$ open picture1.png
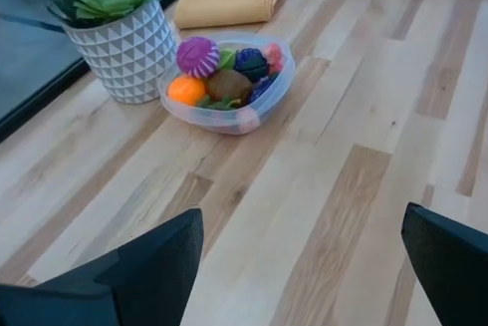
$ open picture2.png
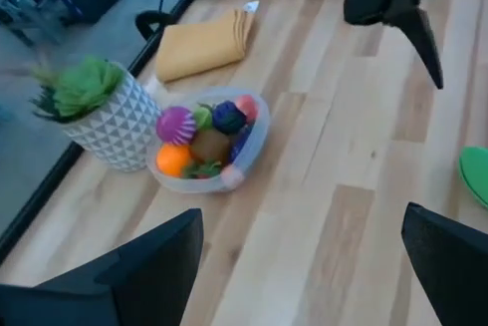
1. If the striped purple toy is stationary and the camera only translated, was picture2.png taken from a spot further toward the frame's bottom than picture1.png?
no
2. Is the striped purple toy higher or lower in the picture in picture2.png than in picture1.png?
lower
